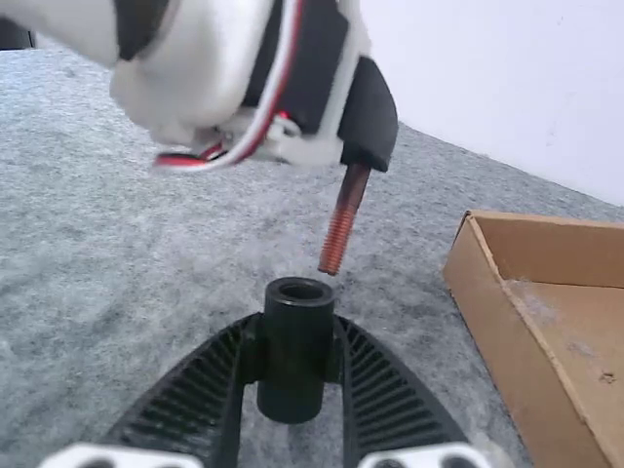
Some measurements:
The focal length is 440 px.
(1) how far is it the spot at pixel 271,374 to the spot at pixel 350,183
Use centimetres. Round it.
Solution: 6 centimetres.
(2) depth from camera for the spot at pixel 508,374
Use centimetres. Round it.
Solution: 17 centimetres.
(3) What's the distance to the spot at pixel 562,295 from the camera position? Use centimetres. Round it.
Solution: 24 centimetres.
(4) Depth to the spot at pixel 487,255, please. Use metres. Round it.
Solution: 0.19 metres.
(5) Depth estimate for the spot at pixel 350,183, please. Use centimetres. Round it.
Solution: 14 centimetres.
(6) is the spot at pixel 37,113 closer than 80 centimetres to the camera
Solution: Yes.
